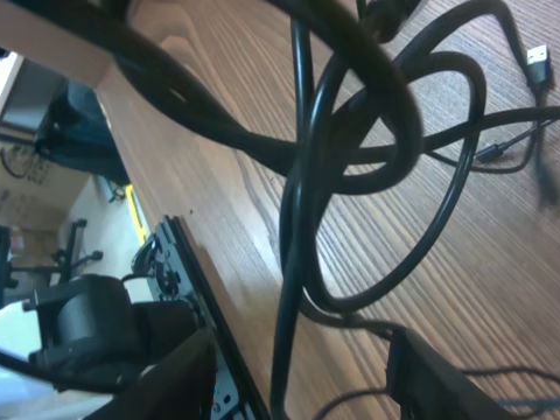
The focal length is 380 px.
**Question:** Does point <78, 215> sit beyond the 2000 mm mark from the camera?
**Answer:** yes

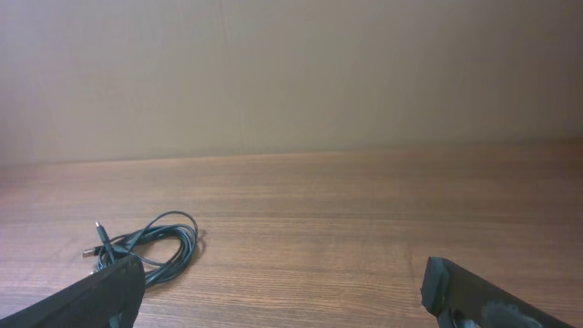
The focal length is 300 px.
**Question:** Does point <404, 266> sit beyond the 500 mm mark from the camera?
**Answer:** no

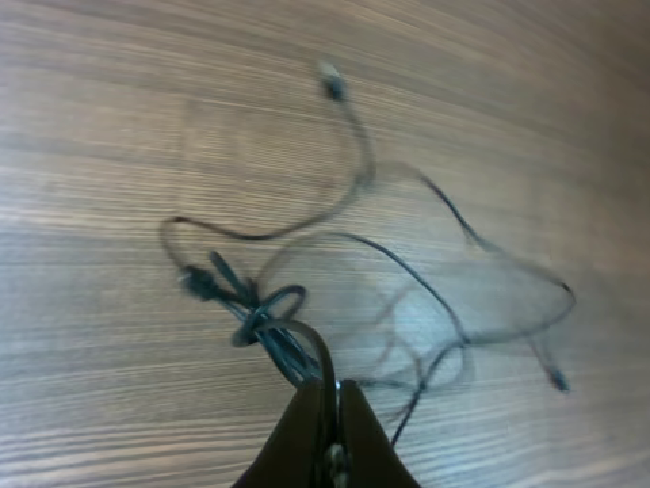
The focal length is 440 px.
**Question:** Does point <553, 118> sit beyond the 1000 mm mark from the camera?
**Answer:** no

